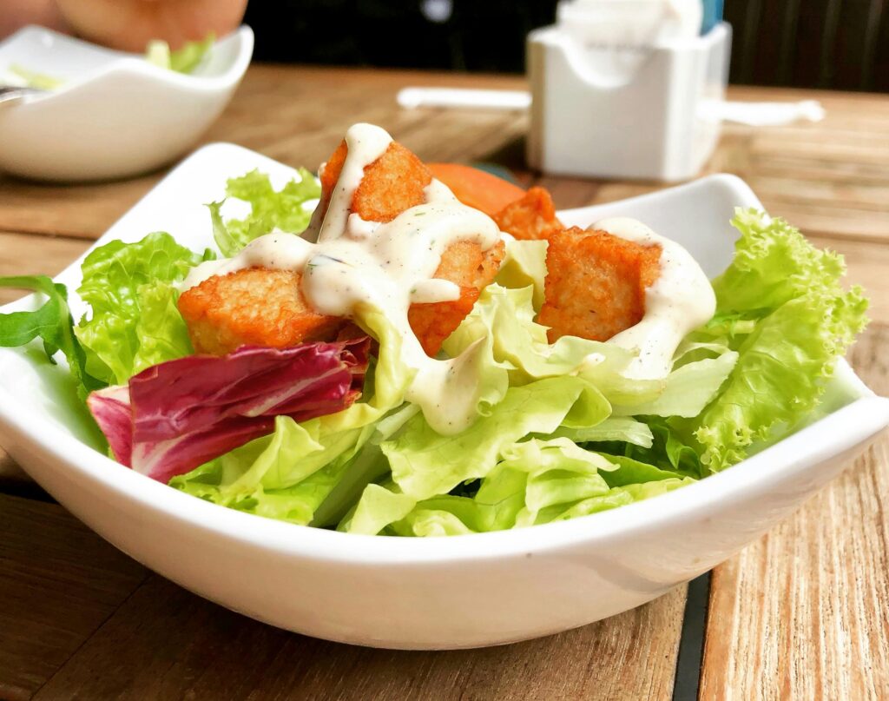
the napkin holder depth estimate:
685 mm
